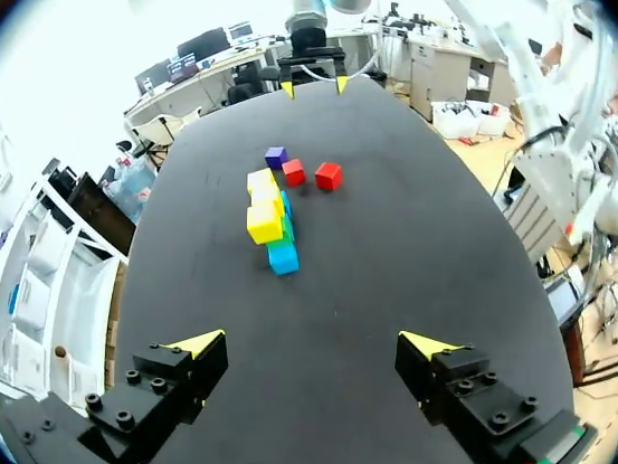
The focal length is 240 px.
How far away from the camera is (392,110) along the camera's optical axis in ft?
1.666

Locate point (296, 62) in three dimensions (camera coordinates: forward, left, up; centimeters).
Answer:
(38.8, 2.5, 34.7)

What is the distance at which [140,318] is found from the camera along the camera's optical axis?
0.296m

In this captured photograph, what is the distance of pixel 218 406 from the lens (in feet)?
0.687

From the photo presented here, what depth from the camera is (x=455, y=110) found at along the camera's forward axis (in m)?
1.519

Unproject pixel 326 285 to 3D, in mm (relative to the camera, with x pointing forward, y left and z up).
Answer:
(282, -22, -65)

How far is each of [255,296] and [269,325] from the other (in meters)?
0.045

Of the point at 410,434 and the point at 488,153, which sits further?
the point at 488,153

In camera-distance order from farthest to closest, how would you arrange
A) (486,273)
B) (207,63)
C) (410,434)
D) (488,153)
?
(207,63), (488,153), (486,273), (410,434)

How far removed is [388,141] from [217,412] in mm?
530

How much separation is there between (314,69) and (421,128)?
2.678 meters

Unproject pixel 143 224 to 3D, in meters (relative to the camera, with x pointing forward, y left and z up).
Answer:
(0.430, 0.367, 0.024)

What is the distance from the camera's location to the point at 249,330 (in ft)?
0.866

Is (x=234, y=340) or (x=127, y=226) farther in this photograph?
(x=127, y=226)

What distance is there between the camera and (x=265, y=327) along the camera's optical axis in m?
0.264

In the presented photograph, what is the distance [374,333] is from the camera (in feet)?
0.776

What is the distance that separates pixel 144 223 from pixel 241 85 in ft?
7.086

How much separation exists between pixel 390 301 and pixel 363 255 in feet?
0.229

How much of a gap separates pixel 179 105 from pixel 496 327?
366.0 cm

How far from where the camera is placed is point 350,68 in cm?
242.3

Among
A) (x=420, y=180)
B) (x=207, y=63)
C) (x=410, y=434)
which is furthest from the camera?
(x=207, y=63)

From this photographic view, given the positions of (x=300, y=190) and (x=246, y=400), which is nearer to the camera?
(x=246, y=400)

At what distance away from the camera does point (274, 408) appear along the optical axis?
0.667 ft
